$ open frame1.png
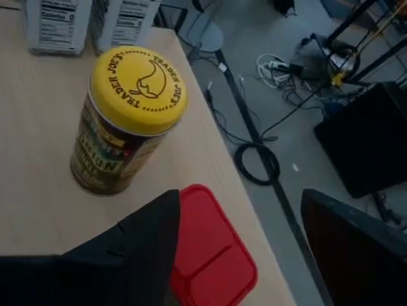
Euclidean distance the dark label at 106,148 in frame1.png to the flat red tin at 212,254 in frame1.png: 8cm
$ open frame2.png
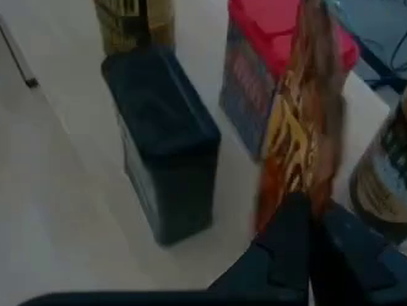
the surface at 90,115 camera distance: 26cm
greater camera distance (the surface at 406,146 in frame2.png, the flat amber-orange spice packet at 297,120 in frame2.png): the surface at 406,146 in frame2.png
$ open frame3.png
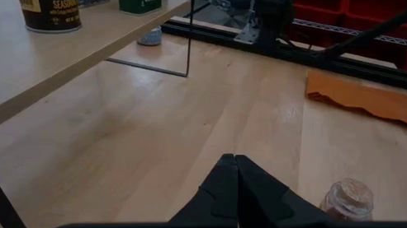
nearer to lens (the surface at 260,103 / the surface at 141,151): the surface at 141,151
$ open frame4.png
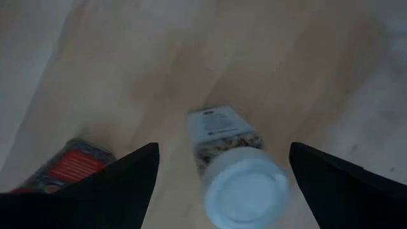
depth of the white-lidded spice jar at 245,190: 11cm
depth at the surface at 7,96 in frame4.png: 17cm
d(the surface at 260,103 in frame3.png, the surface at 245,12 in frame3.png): 300cm
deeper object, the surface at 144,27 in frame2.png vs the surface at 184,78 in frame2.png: the surface at 144,27 in frame2.png
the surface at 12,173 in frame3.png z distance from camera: 29cm
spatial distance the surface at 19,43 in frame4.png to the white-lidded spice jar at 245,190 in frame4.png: 20cm
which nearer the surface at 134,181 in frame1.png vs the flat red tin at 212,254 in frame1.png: the flat red tin at 212,254 in frame1.png
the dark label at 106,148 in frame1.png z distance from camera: 15cm
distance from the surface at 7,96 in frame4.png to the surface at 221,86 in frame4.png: 18cm
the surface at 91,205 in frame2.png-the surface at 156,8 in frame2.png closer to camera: the surface at 156,8 in frame2.png
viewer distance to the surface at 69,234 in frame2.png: 37cm
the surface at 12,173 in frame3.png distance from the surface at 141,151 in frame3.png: 14cm
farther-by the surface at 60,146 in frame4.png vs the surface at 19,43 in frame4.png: 3cm
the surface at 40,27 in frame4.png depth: 16cm
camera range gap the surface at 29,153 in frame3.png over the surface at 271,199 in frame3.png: 25cm
